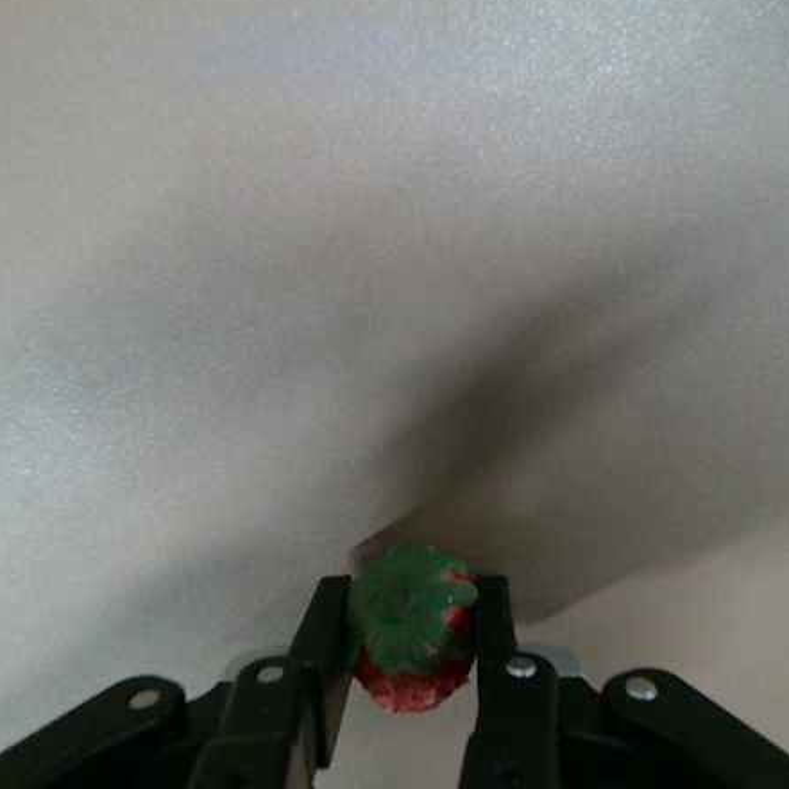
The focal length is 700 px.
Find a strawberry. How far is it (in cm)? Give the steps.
Position in the image: (412, 646)
Edge pixels: (412, 546), (412, 711)
Size in pixels = 711 - 546 = 165 px
Actual size ≈ 3.1 cm
Distance from the camera = focal length * actual size / size in pixels = 700 * 3.1 / 165 = 13.2 cm
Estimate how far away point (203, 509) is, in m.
0.15
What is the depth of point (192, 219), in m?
0.14
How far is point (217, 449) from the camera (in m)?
0.15
